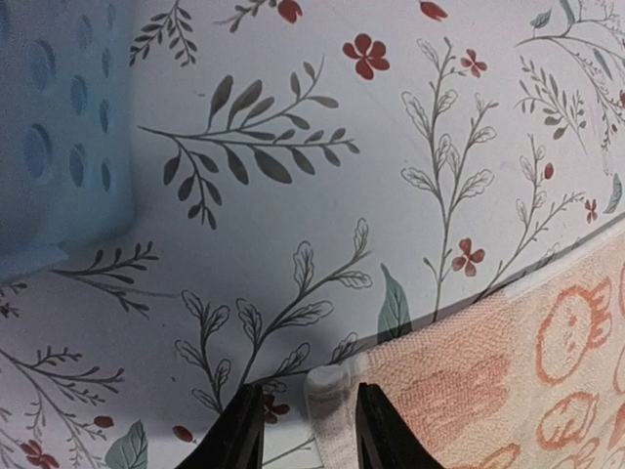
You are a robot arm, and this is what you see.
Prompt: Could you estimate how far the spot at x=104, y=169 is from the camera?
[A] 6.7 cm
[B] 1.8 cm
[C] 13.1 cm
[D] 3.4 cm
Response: [A]

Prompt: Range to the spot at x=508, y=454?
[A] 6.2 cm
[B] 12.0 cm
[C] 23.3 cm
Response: [B]

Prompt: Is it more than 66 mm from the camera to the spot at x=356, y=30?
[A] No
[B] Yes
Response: [B]

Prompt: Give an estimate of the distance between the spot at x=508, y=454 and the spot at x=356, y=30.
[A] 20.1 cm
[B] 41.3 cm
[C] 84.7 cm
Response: [A]

